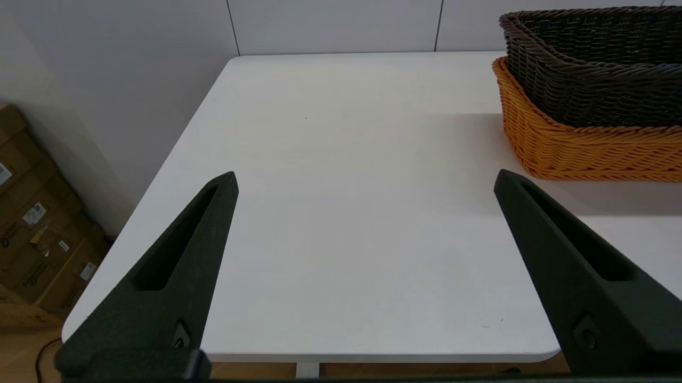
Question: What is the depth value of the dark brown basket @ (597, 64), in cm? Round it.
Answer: about 33 centimetres

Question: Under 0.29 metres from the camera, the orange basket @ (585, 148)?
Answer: no

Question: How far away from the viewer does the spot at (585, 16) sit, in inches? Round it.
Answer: about 18 inches

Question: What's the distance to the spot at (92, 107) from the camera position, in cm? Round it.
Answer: about 78 centimetres

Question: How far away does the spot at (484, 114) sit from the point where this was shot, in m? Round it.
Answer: about 0.52 metres

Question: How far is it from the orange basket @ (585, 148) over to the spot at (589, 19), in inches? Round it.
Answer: about 8 inches

